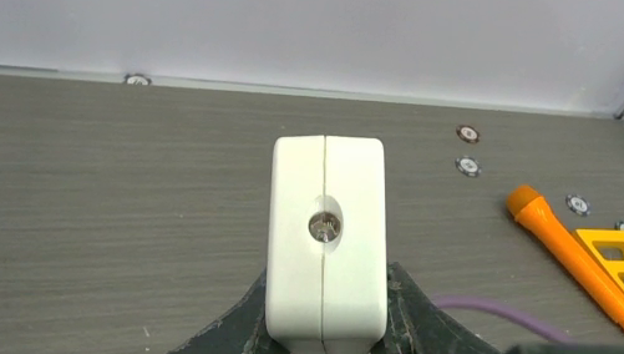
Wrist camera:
Operator: Say which is more distant from the camera: the spot at (422, 6) or the spot at (108, 188).
Robot: the spot at (422, 6)
Operator: What's the camera depth reading for the spot at (23, 307)?
Robot: approx. 507 mm
Operator: What's the distance from my viewpoint to the spot at (615, 100)?
Robot: approx. 1003 mm
